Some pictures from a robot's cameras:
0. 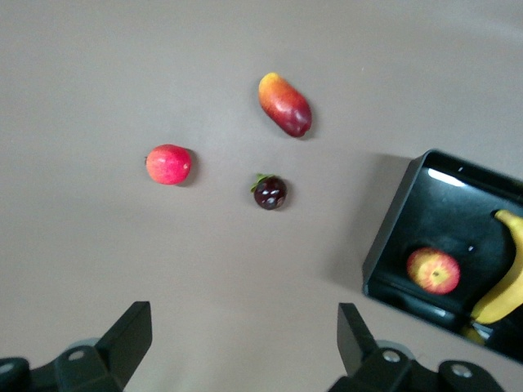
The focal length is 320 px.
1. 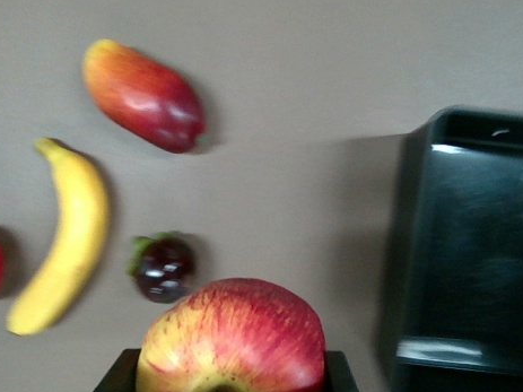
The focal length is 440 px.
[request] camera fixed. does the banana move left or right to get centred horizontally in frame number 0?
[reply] left
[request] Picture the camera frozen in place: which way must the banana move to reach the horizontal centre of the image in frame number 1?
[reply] right
